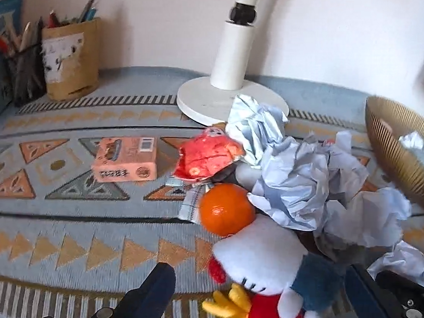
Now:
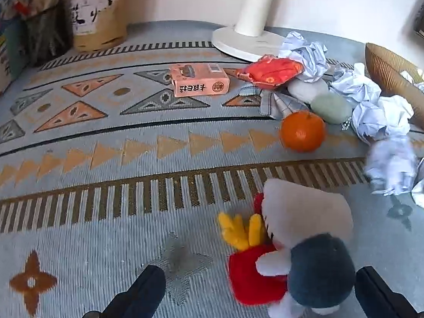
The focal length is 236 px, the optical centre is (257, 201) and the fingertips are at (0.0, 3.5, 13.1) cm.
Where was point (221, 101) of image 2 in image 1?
[145, 191]
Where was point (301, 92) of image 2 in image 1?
[247, 180]
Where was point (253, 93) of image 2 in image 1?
[180, 185]
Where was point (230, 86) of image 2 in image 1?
[160, 171]
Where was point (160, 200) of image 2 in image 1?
[48, 315]
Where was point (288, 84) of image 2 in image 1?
[233, 169]
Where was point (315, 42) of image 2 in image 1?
[270, 111]
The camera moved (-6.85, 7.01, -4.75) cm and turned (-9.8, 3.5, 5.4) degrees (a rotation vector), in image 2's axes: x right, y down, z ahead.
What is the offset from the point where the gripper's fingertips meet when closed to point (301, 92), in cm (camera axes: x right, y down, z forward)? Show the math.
Same point in image 1: (247, 180)
Lens distortion: significant, but it mostly cancels in the depth
Corrected for the turn = (247, 180) rotated by (9.8, -3.5, -5.4) degrees = (228, 140)
Shift in x = 228 - 301 = -73 px
Pixels from centre = 228 - 257 = -29 px
Depth = (focal length * move right - pixels from centre * move ahead) / shift = (236 * (-6.85) - (-29) * (-4.75)) / (-73) = (-1616.6 - 137.75) / (-73) = -1754.35 / (-73) = 24.0 cm
Right of the camera ≈ 4.9 cm
Down from the camera ≈ -12.1 cm
Offset = (right, down, depth) - fingertips = (4.9, -12.1, 24.0) - (0.0, 3.5, 13.1) = (4.9, -15.6, 10.9) cm
Between the fingers? no
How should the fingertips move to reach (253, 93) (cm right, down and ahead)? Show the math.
Same point in image 1: (180, 185)
Lens distortion: small
Corrected for the turn = (180, 185) rotated by (9.8, -3.5, -5.4) degrees = (158, 151)
Shift in x = 158 - 253 = -95 px
Pixels from centre = 158 - 257 = -99 px
Depth = (focal length * move right - pixels from centre * move ahead) / shift = (236 * (-6.85) - (-99) * (-4.75)) / (-95) = (-1616.6 - 470.25) / (-95) = -2086.85 / (-95) = 22.0 cm
Right of the camera ≈ -0.4 cm
Down from the camera ≈ -10.8 cm
Offset = (right, down, depth) - fingertips = (-0.4, -10.8, 22.0) - (0.0, 3.5, 13.1) = (-0.4, -14.3, 8.9) cm
Between the fingers? no
